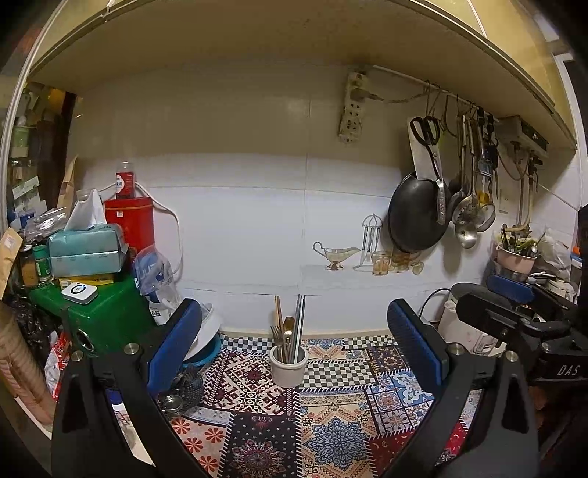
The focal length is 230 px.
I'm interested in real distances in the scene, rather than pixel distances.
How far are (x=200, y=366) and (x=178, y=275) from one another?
10.67 inches

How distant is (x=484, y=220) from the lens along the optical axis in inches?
21.39

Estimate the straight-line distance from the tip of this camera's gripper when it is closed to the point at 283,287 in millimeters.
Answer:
509

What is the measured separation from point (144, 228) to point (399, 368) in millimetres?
821

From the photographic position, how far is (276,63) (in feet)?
1.572

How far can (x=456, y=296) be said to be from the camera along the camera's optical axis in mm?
572

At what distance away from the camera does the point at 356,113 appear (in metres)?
0.500

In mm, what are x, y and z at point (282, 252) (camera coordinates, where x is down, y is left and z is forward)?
(41, 33, 603)

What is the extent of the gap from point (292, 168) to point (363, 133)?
0.714 feet

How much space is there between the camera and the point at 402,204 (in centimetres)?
51.9

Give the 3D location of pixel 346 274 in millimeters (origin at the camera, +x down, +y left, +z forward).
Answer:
(106, -148, 632)

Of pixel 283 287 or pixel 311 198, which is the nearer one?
pixel 311 198

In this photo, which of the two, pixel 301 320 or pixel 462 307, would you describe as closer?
pixel 462 307

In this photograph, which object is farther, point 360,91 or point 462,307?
point 360,91

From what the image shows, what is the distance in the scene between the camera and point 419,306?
68.4 cm

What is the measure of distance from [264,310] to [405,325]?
59.2cm

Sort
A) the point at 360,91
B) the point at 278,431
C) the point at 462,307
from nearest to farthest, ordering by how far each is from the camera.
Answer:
1. the point at 462,307
2. the point at 278,431
3. the point at 360,91

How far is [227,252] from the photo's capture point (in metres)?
0.593

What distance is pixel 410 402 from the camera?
0.399 meters

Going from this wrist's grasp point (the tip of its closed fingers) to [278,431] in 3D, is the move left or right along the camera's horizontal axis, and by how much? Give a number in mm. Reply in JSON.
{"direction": "left", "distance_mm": 33}

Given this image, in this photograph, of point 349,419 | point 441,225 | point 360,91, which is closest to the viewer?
point 349,419

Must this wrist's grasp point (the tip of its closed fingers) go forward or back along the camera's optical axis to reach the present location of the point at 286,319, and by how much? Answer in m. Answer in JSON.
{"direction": "forward", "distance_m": 0.418}

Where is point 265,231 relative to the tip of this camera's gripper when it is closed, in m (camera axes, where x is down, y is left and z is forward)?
(-0.048, 0.077, 0.457)

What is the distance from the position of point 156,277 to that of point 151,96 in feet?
1.696

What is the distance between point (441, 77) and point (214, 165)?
668 mm

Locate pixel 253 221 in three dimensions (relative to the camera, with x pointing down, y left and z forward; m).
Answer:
(-0.039, 0.106, 0.580)

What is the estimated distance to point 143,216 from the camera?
503 millimetres
